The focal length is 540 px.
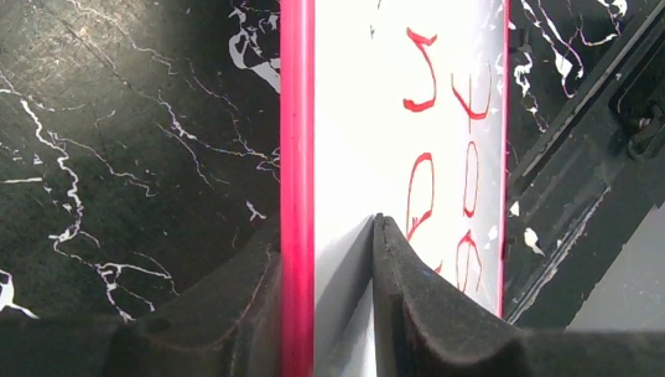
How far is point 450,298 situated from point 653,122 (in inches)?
17.68

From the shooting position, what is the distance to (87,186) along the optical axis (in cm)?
29.2

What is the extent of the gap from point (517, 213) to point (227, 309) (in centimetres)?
37.0

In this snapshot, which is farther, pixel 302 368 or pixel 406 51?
pixel 406 51

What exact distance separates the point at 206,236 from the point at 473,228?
15.4 cm

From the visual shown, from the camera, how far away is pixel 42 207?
0.28 m

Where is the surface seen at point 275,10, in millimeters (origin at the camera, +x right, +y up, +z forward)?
(-34, 107, 318)

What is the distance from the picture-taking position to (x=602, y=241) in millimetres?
456

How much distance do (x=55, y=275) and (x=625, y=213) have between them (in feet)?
1.45

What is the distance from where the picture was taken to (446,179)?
22.2 cm

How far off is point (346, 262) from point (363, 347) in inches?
1.13

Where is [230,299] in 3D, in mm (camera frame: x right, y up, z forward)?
(-16, -18, 87)

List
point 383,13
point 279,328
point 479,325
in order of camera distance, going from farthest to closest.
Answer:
point 383,13 > point 279,328 > point 479,325

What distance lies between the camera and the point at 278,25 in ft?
1.05

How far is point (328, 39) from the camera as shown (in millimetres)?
115

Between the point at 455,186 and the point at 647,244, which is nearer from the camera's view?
the point at 455,186

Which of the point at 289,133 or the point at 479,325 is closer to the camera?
the point at 479,325

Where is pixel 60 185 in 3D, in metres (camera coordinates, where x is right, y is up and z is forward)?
(-0.146, 0.002, 0.287)

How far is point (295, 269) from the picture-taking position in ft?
0.36

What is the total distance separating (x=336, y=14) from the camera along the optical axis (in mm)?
117

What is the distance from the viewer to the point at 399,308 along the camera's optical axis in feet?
0.28

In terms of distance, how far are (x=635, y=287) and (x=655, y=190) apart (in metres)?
0.09

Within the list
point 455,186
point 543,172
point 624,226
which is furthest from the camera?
point 624,226
